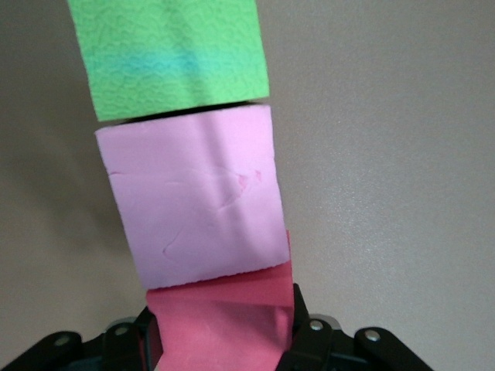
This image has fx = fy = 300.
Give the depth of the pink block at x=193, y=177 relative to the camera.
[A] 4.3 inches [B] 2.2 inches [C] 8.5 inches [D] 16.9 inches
[A]
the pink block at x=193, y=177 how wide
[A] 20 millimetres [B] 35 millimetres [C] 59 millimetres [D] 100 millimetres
[C]
